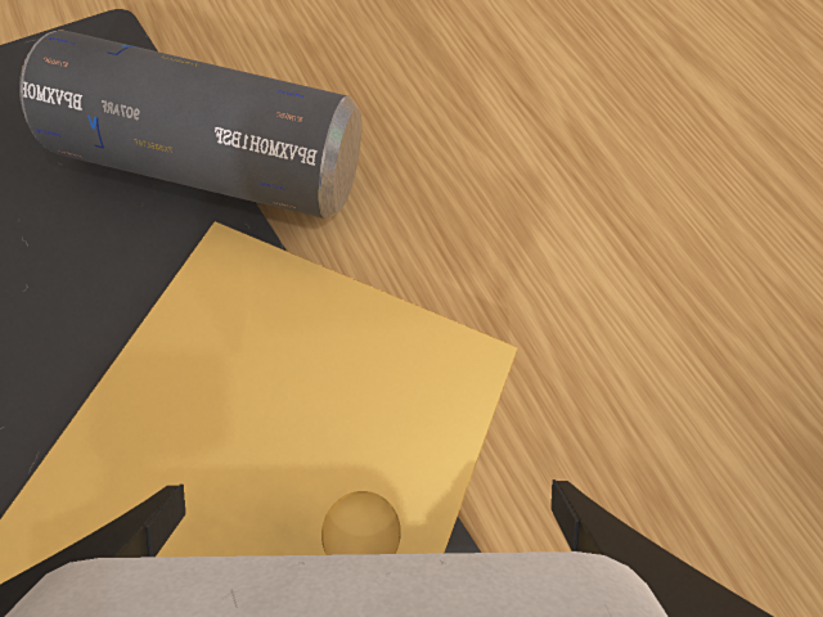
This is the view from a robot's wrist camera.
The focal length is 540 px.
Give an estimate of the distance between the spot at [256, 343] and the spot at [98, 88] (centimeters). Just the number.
12
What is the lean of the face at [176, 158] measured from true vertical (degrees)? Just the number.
18
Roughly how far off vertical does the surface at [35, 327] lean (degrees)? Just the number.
90
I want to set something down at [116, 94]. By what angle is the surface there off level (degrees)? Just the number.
28
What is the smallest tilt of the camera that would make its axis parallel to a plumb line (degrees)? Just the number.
25
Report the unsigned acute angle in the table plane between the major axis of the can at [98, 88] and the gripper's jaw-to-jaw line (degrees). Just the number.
14
